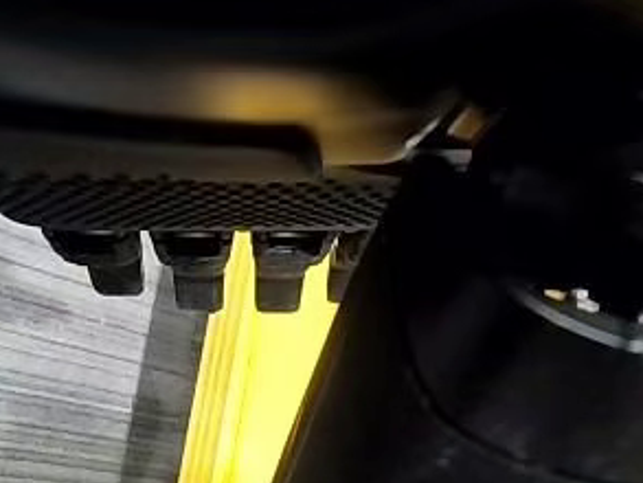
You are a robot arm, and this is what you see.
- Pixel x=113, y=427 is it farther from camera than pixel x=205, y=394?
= yes
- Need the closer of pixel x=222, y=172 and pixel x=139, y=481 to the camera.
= pixel x=222, y=172
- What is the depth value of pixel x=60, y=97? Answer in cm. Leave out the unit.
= 6.3
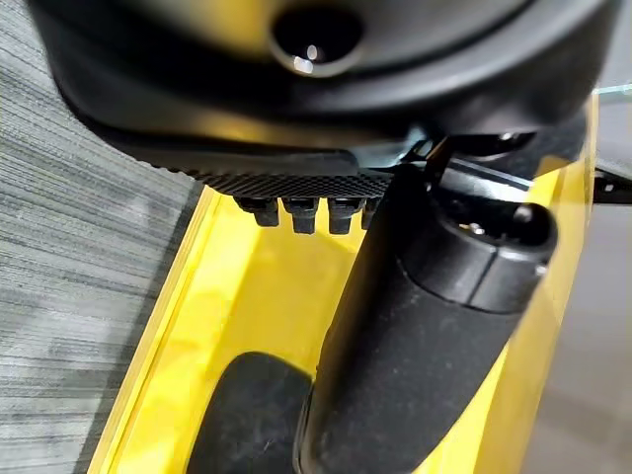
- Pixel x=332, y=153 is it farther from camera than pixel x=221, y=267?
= no
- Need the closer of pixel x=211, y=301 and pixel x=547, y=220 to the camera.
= pixel x=547, y=220
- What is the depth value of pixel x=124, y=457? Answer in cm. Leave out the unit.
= 44.1
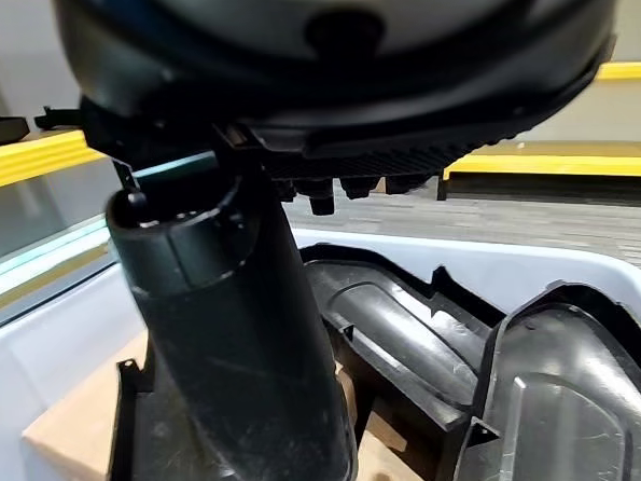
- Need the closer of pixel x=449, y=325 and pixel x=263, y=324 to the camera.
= pixel x=263, y=324
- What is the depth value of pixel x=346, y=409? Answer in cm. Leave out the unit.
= 9.5
